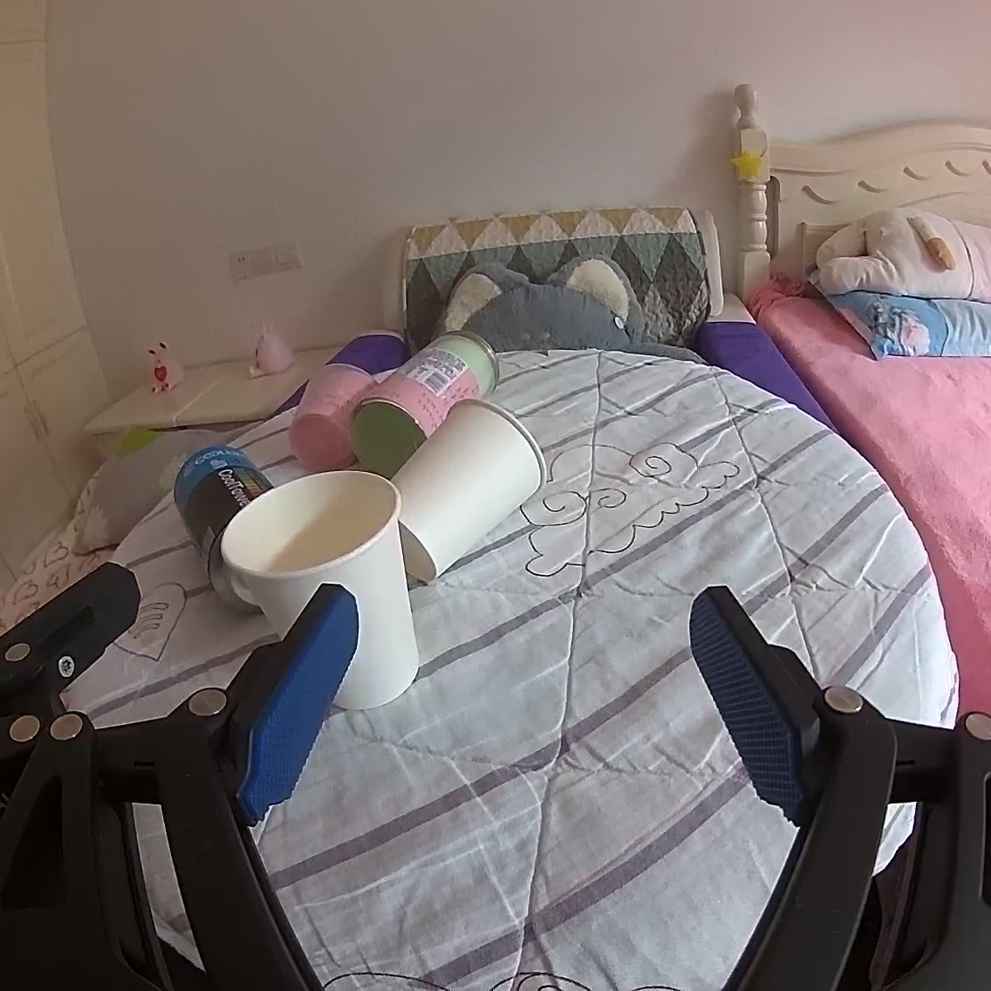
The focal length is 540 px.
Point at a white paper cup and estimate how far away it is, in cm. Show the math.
Position in the image: (480, 465)
Opposite edges: (419, 448), (492, 529)
Apparent span = √((492 − 419)² + (529 − 448)²) = 109 px
Actual span ≈ 5.9 cm
Depth = focal length × actual span ÷ apparent span = 540 × 5.9 ÷ 109 = 29.2 cm
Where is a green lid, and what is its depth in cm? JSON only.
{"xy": [388, 433], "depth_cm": 35.5}
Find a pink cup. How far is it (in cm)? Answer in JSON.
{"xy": [320, 433], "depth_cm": 37.7}
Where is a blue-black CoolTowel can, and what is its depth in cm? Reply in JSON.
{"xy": [218, 481], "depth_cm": 27.6}
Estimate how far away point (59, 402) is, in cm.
140.4
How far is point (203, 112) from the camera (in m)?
1.127
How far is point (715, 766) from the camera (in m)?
0.166
